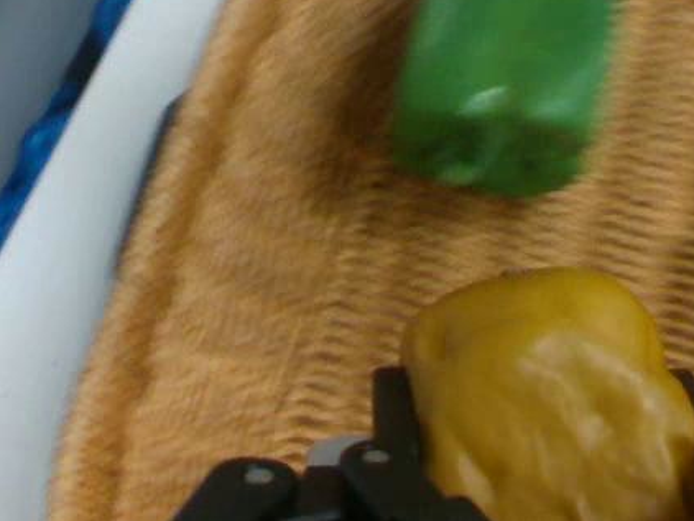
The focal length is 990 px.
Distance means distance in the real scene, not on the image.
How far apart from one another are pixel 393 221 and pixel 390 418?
0.186 m

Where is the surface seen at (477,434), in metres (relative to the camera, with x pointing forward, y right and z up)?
(0.154, 0.020, -0.027)

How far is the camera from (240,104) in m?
0.306

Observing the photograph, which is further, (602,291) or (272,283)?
(272,283)

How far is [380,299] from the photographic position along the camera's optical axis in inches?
13.22

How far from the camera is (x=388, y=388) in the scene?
17.1 centimetres

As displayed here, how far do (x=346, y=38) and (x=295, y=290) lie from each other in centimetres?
8.9

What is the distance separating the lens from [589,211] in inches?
13.28

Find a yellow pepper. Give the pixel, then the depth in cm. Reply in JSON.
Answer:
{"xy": [556, 413], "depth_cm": 15.2}

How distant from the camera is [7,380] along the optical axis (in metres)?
0.364

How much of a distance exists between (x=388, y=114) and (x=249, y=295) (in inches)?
3.19

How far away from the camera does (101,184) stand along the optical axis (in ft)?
1.235

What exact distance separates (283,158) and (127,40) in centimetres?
9.8

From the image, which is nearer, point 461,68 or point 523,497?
point 523,497

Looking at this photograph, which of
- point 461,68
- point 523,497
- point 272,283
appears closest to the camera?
point 523,497

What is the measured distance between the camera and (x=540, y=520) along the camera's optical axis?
5.79 inches

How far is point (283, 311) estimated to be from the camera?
33.4 centimetres

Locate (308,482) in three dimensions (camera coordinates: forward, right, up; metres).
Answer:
(0.137, -0.005, -0.030)
